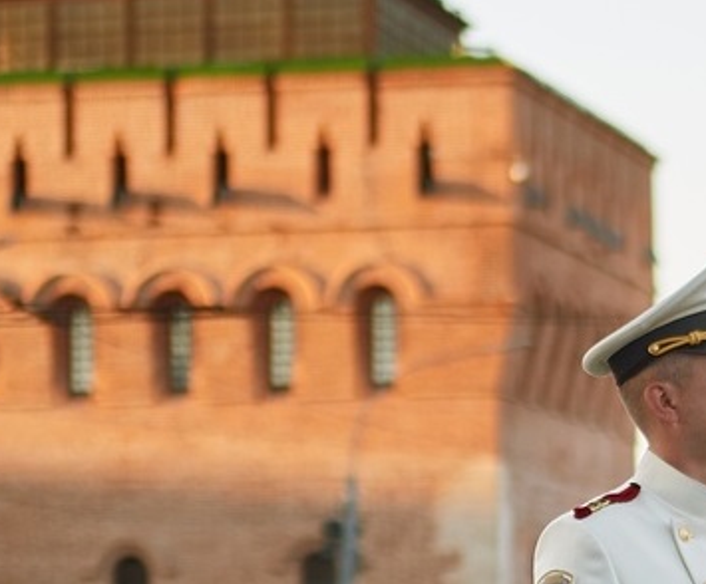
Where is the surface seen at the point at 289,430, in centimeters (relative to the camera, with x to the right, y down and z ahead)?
(-101, 220, 5489)

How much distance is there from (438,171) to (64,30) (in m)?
8.12

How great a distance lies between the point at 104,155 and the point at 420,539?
27.6 ft

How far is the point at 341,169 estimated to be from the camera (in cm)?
5553

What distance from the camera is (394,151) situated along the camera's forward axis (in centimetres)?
5542

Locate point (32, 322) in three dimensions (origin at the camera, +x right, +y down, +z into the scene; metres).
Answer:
(-5.23, 0.51, 56.50)

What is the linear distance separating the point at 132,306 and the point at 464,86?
6424 mm

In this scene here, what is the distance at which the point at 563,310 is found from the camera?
188 feet

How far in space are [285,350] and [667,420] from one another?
5006 centimetres

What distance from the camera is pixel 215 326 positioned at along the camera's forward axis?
55757mm

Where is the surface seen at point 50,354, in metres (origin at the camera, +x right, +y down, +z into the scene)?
(-4.91, 1.02, 56.23)

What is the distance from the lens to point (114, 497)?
55.4m

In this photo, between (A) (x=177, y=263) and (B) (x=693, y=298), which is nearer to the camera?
(B) (x=693, y=298)

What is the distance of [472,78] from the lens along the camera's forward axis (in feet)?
181

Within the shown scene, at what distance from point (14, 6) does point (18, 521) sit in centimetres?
983

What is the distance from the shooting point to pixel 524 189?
2175 inches

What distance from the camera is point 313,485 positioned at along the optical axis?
54.5 metres

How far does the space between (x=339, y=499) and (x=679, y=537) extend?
160ft

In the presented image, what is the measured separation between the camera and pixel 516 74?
5540cm

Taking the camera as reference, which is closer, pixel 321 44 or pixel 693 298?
pixel 693 298
